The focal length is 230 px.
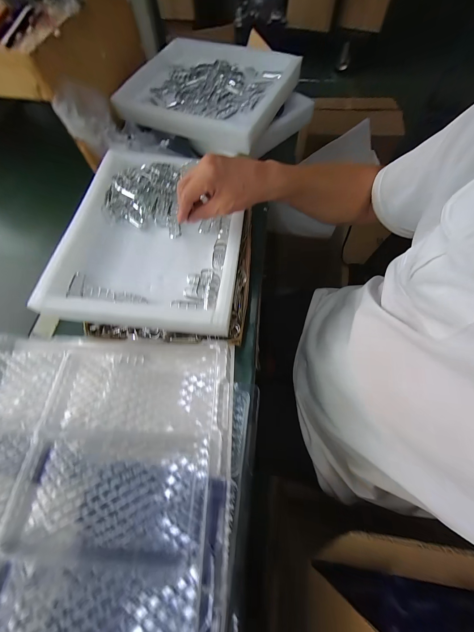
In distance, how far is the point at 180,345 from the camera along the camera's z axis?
0.341 meters

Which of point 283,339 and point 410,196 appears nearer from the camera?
point 410,196

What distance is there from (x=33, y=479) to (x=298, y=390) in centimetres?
41.0

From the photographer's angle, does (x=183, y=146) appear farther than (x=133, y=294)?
Yes

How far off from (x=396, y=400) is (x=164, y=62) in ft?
2.878

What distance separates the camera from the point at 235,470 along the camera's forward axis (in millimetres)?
303

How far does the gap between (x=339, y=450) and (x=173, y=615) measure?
29.0cm

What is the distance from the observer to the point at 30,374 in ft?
1.012

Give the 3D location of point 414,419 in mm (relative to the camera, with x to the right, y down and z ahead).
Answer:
(199, 116, 257)

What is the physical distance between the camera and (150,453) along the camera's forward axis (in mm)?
268

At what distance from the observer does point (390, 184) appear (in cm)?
33.5

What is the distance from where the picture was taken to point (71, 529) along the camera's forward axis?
234 millimetres

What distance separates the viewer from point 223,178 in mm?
299

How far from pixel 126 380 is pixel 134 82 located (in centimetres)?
69.0

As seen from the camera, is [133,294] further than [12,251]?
No

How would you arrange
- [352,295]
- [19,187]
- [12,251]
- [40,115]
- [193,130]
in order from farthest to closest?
[12,251], [19,187], [40,115], [193,130], [352,295]

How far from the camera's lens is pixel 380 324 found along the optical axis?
0.296 m

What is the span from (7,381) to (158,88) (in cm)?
69.4

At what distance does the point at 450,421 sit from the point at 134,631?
1.162ft

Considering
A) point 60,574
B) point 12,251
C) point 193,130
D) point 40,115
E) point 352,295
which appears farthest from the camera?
point 12,251

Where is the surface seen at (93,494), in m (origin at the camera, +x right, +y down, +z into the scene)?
(-0.156, 0.193, 0.248)

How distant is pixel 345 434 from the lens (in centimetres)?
34.5

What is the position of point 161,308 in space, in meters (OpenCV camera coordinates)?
(-0.106, -0.011, 0.321)
